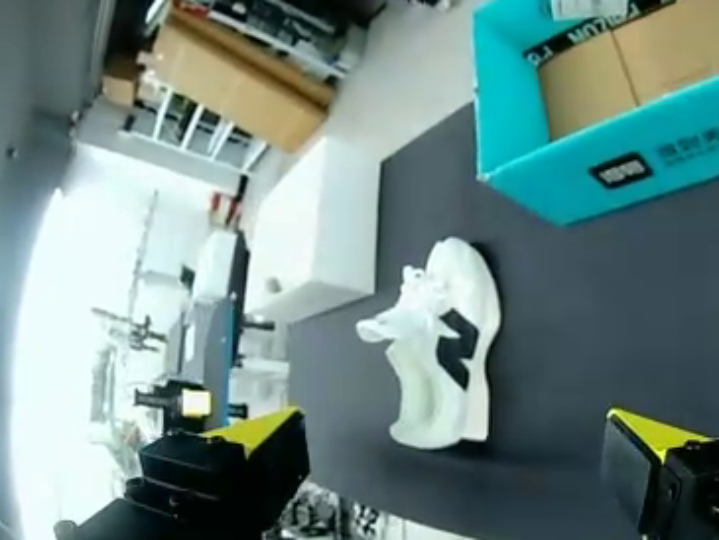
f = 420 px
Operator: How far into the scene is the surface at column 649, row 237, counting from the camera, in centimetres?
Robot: 37 centimetres
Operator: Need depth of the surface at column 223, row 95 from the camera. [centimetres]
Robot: 339 centimetres
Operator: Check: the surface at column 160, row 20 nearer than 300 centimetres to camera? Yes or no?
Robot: No
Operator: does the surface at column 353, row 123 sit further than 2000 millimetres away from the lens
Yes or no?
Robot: Yes
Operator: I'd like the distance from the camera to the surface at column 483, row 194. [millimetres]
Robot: 611 millimetres
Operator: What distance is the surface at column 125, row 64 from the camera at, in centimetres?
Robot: 379 centimetres
